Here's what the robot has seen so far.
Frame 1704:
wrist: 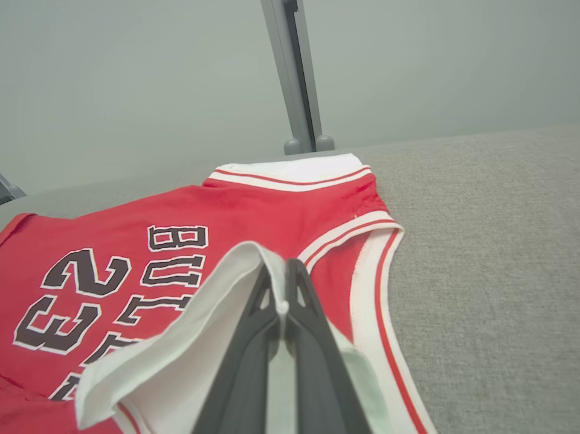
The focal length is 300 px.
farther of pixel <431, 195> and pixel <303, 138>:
pixel <303, 138>
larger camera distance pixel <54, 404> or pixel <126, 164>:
pixel <126, 164>
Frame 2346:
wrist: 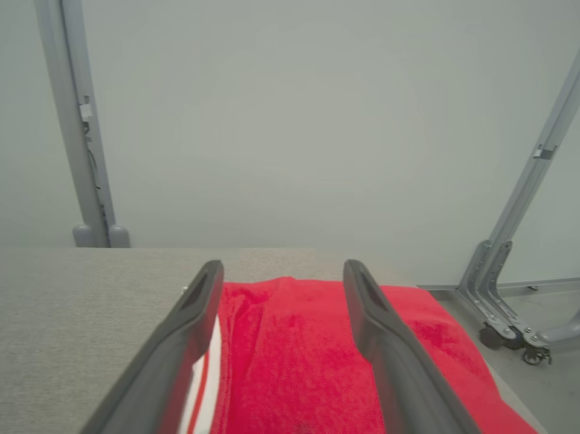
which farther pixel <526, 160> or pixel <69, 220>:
pixel <526, 160>
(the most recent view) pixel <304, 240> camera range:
29.8 in
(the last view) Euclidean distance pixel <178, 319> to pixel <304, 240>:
27.1 in
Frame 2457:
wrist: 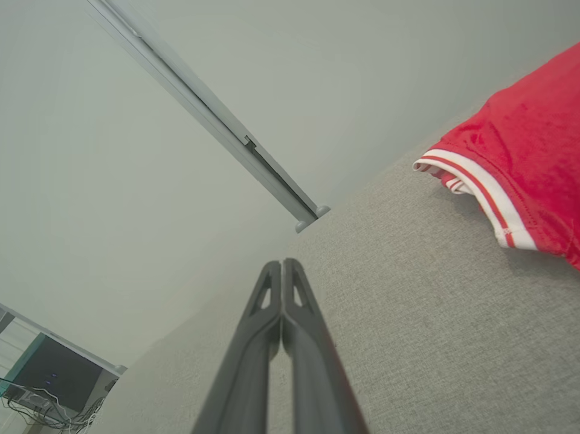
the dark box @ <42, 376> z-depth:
63.2 in
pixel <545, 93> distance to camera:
8.6 in
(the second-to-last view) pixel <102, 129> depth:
22.3 in
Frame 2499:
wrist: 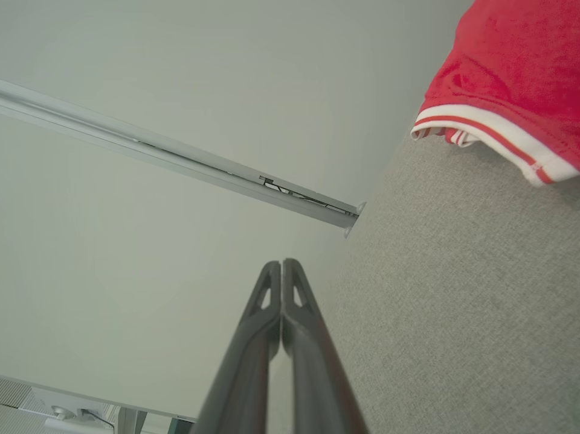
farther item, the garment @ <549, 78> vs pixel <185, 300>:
pixel <185, 300>
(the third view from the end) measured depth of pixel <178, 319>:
2.9 in
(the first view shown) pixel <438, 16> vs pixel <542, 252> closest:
pixel <542, 252>
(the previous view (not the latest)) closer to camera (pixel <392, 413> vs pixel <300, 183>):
pixel <392, 413>
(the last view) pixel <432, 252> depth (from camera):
9.7 in
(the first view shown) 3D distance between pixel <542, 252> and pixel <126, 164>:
35.0 in
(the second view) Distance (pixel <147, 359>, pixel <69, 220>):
28.4 in
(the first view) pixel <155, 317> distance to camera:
7.6 in
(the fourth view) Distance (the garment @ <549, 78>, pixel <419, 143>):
7.5 in
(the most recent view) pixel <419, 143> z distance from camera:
13.5 in
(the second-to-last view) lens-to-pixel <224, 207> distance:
31.9 in
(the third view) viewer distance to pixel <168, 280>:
36.2 in
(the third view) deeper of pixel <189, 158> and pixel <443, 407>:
pixel <189, 158>
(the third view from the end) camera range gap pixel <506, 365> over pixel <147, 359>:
24.8 in
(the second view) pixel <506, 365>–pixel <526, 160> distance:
20.0 in
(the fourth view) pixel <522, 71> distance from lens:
6.6 in
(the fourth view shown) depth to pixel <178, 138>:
27.3 in
